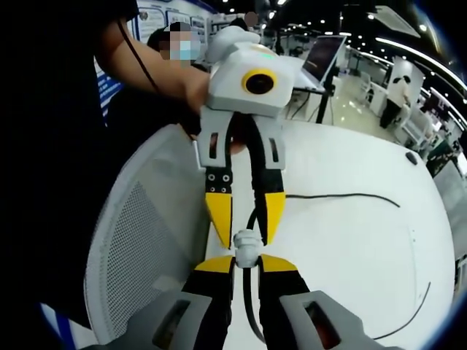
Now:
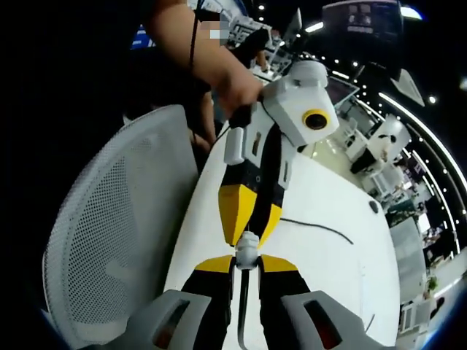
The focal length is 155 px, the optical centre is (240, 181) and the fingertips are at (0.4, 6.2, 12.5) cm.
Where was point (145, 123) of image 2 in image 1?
[147, 149]
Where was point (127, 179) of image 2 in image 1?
[147, 199]
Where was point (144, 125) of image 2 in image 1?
[146, 151]
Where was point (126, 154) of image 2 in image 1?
[140, 179]
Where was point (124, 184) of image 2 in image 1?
[146, 204]
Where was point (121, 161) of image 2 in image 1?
[137, 185]
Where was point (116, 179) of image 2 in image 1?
[137, 201]
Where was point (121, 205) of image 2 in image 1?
[148, 223]
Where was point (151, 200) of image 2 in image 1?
[176, 211]
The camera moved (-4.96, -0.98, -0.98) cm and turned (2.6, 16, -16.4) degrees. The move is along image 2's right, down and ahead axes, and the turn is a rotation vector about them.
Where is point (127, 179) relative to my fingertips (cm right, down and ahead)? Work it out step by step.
Match in image 1: (147, 199)
Lens distortion: too large to triangulate
Estimated depth ≈ 18.5 cm
Right of the camera ≈ -16.8 cm
Down from the camera ≈ -0.4 cm
Offset = (right, down, depth) − fingertips = (-16.8, -0.4, 18.5) − (0.4, 6.2, 12.5) = (-17.2, -6.6, 6.0) cm
Between the fingers? no
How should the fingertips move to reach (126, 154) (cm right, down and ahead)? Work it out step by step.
Match in image 1: (140, 179)
Lens distortion: large, but it has little effect on this depth
With the camera's turn undone = (140, 179) rotated by (-2.6, -16, 16.4) degrees = (70, 143)
Parallax in x = 70 − 126 = -56 px
Pixels from centre = 70 − 240 = -170 px
Depth = (focal length × move right − pixels from centre × move ahead) ÷ parallax = (155 × (-4.96) − (-170) × (-0.98)) ÷ (-56) = (-768.8 − 166.6) ÷ (-56) = -935.4 ÷ (-56) = 16.7 cm
Right of the camera ≈ -15.5 cm
Down from the camera ≈ -3.7 cm
Offset = (right, down, depth) − fingertips = (-15.5, -3.7, 16.7) − (0.4, 6.2, 12.5) = (-15.9, -9.9, 4.2) cm
Between the fingers? no
